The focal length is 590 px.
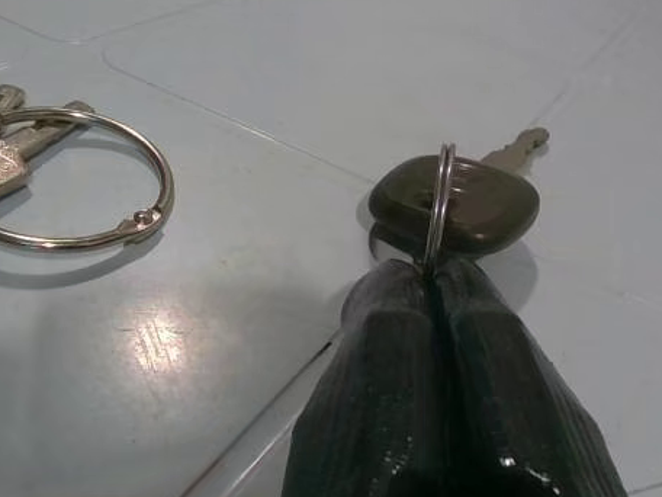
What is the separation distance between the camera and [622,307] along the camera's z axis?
0.13 meters

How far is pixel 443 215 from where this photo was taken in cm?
12.0

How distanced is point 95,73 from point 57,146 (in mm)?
31

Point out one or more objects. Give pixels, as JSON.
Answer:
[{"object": "dark-headed key", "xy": [462, 199]}, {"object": "larger loose ring", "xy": [55, 176]}]

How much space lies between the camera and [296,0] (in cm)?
21.7

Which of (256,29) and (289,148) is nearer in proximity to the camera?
(289,148)

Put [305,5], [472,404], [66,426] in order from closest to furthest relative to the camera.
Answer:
1. [472,404]
2. [66,426]
3. [305,5]

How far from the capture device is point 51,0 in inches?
6.95

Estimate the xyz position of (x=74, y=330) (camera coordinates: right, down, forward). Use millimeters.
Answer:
(-44, 14, 103)

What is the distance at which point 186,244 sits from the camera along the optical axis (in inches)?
4.70

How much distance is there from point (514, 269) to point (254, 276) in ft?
0.19

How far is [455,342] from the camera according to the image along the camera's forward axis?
71mm

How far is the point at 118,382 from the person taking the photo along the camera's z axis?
9.7cm

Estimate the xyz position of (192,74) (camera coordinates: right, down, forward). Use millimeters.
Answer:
(-38, -48, 164)

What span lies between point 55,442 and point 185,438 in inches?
0.73

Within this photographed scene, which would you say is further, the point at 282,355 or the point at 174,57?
the point at 174,57

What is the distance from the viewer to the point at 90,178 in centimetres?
12.8

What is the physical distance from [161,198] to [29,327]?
3.6 centimetres
